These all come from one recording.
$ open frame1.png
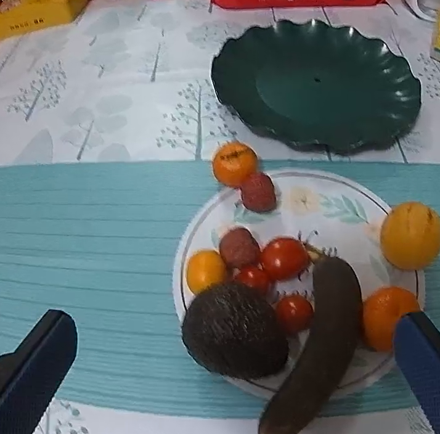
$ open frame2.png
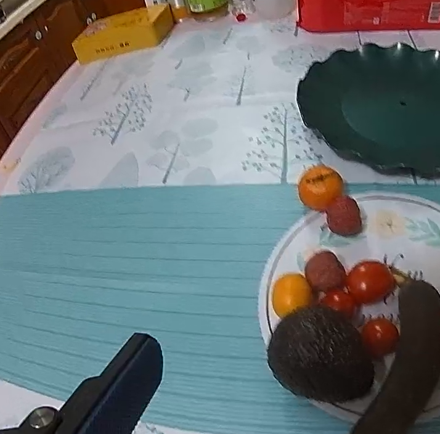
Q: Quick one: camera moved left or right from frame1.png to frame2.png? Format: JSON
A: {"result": "left"}
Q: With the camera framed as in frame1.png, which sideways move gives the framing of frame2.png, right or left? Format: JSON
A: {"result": "left"}
